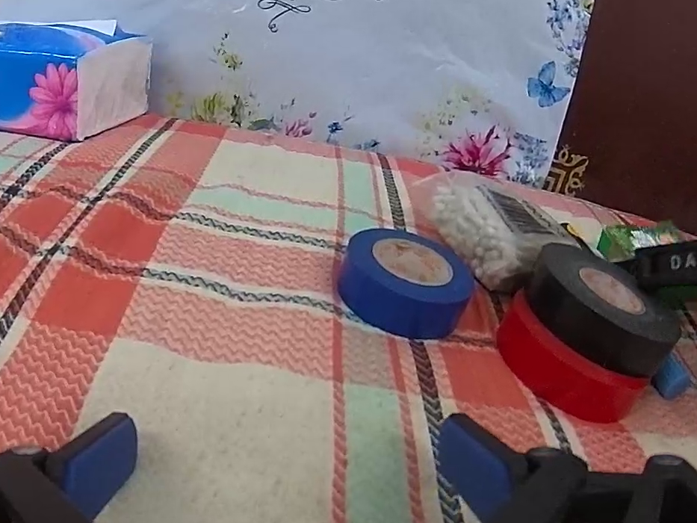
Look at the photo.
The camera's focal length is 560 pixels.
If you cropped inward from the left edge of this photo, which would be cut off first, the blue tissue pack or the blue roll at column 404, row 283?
the blue tissue pack

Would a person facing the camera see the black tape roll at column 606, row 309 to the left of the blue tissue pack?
yes

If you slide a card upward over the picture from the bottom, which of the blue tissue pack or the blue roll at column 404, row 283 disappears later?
the blue tissue pack

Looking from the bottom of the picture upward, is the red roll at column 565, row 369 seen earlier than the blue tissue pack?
yes

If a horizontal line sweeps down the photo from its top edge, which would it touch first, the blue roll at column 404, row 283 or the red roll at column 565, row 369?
the blue roll

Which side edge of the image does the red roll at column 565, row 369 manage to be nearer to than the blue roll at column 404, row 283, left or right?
right

